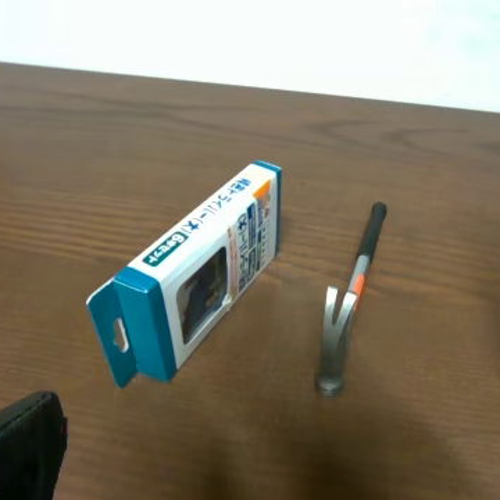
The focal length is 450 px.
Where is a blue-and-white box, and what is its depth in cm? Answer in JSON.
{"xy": [196, 271], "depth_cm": 24.4}
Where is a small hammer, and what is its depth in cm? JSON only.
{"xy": [347, 300], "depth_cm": 23.9}
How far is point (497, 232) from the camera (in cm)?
39.4
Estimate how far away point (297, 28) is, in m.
0.546
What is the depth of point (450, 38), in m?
0.534
